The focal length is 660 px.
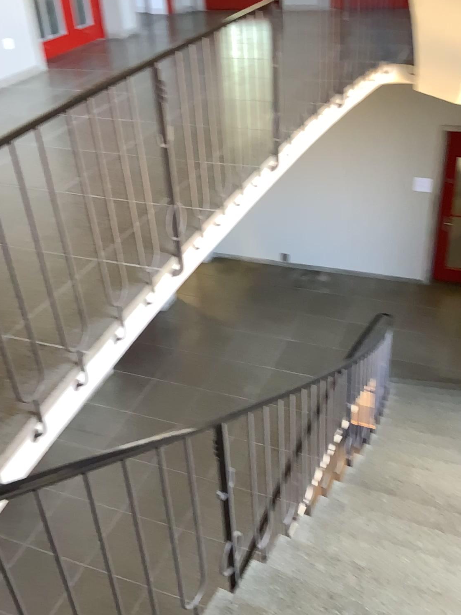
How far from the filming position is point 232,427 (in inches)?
101

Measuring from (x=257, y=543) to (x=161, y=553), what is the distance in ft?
2.92

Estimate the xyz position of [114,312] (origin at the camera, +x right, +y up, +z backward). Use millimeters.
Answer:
(-500, -22, -2854)

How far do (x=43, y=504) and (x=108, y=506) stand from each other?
0.21 m

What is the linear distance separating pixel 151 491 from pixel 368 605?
123 centimetres

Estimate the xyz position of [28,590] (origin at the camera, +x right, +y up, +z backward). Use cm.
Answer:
(-48, -68, -158)

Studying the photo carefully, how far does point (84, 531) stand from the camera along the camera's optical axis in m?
1.75

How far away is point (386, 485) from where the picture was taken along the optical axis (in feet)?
13.8

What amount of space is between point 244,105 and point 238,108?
63 mm

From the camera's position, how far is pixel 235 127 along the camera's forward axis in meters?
3.82

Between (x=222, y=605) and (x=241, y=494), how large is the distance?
43 centimetres

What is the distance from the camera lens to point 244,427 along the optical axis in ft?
8.71

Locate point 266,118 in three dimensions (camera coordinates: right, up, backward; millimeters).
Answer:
(218, 1155, -4003)

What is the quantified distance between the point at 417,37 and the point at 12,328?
3.06 meters

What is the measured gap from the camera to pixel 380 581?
9.72ft

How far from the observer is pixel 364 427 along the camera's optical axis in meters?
4.51

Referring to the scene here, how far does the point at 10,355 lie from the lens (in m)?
2.48

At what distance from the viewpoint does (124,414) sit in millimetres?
2702
